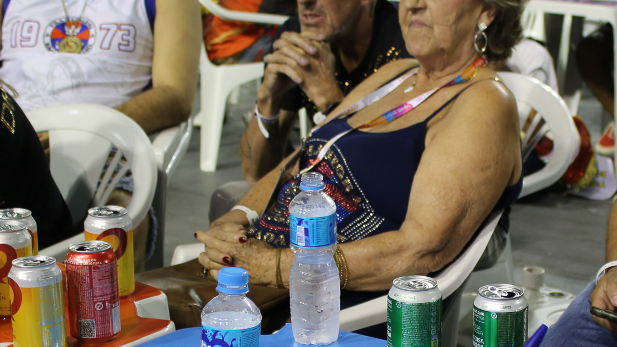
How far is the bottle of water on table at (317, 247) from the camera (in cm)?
177.7
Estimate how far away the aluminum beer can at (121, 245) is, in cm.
187.2
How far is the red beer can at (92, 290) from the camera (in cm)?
170.2
